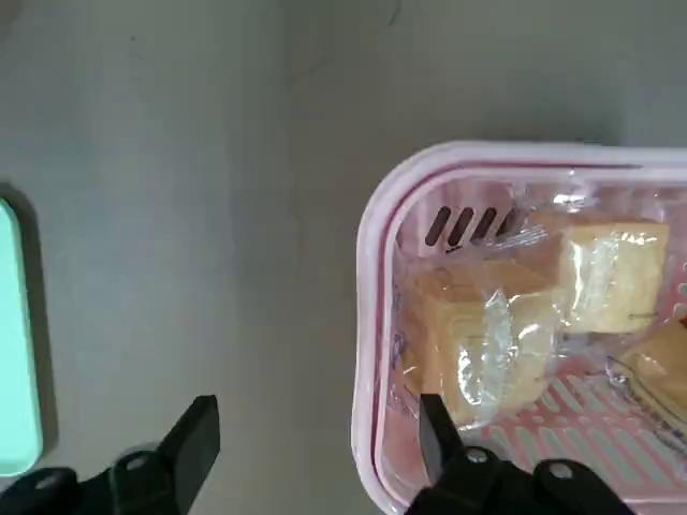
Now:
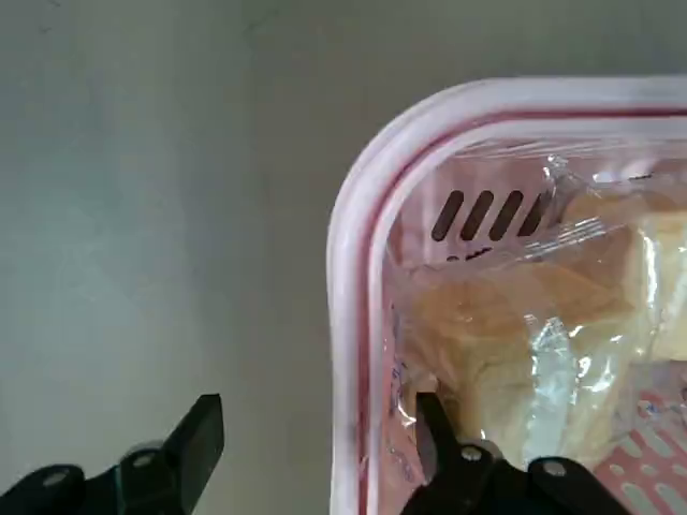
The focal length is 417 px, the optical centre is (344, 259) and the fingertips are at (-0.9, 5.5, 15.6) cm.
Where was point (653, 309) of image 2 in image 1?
[575, 292]
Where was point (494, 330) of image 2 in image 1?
[464, 300]
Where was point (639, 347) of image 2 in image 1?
[564, 318]
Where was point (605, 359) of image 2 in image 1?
[540, 323]
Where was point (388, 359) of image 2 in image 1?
[393, 328]
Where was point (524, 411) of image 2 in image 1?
[480, 354]
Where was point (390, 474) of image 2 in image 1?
[392, 406]
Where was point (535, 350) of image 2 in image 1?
[487, 310]
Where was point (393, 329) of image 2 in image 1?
[396, 303]
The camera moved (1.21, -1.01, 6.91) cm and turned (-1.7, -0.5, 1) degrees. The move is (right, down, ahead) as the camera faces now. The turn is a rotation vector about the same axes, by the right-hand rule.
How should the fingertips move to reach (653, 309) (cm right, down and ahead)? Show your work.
Match in image 1: (575, 292)
Lens distortion: small
Corrected for the turn = (575, 292) rotated by (1.7, 0.5, -1) degrees = (580, 276)
Parallax in x = 580 - 653 = -73 px
Pixels from centre = 580 - 344 = 236 px
Depth = (focal length · move right - pixels from centre · move ahead) / parallax = (417 · 1.21 - 236 · 6.91) / (-73) = (504.57 - 1630.76) / (-73) = -1126.19 / (-73) = 15.4 cm
Right of the camera = (x - centre x) · depth / focal length = (653 - 344) · 15.4 / 417 = 11.4 cm
Down from the camera = (y - centre y) · depth / focal length = (309 - 259) · 15.4 / 417 = 1.8 cm
From the fingertips = (right, down, depth) - fingertips = (11.4, 1.8, 15.4) - (-0.9, 5.5, 15.6) = (12.3, -3.7, -0.2) cm
If I closed now, would that point be between the fingertips? no
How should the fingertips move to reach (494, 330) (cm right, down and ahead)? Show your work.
Match in image 1: (464, 300)
Lens distortion: small
Corrected for the turn = (464, 300) rotated by (1.7, 0.5, -1) degrees = (468, 285)
Parallax in y = 285 - 330 = -45 px
Pixels from centre = 285 - 259 = 26 px
Depth = (focal length · move down - pixels from centre · move ahead) / parallax = (417 · (-1.01) - 26 · 6.91) / (-45) = (-421.17 - 179.66) / (-45) = -600.83 / (-45) = 13.4 cm
Right of the camera = (x - centre x) · depth / focal length = (494 - 344) · 13.4 / 417 = 4.8 cm
Down from the camera = (y - centre y) · depth / focal length = (330 - 259) · 13.4 / 417 = 2.3 cm
From the fingertips = (right, down, depth) - fingertips = (4.8, 2.3, 13.4) - (-0.9, 5.5, 15.6) = (5.7, -3.2, -2.2) cm
If I closed now, would that point be between the fingertips? no
